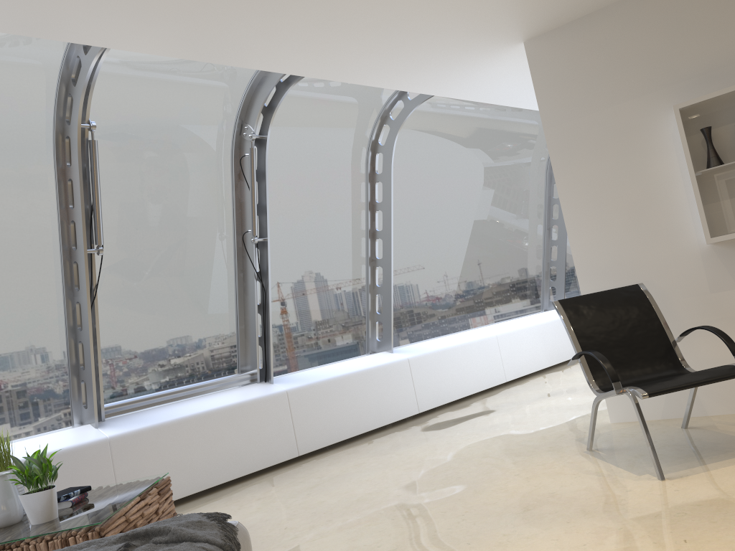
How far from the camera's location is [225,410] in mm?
5119

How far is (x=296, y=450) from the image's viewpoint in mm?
5487

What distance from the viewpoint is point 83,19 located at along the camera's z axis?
11.0 ft

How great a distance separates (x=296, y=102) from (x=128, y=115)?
151 cm

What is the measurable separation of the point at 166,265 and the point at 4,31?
2.28m

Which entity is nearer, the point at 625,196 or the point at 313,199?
the point at 625,196

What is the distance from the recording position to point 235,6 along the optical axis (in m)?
3.51

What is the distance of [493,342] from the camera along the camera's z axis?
7551mm

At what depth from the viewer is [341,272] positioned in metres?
6.55

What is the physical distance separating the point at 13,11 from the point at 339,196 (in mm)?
3636

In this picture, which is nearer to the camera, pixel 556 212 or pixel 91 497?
pixel 91 497

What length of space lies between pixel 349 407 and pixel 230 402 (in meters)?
1.22

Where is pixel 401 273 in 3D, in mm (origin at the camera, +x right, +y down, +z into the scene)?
(384, -20, 7166)

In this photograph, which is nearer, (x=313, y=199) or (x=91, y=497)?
(x=91, y=497)

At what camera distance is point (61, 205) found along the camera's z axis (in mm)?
4596

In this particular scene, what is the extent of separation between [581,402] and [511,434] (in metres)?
1.05

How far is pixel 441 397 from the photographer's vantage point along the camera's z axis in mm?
6786

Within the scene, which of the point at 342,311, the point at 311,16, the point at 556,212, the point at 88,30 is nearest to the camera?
the point at 88,30

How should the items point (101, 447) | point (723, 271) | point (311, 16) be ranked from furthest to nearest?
1. point (101, 447)
2. point (723, 271)
3. point (311, 16)

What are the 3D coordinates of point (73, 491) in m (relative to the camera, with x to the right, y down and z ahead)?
(-1.56, 1.15, 3.38)

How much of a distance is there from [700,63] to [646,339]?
185cm

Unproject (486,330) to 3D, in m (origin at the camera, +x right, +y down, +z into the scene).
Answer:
(1.46, 0.67, 7.81)

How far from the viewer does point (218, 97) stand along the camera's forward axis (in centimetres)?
520
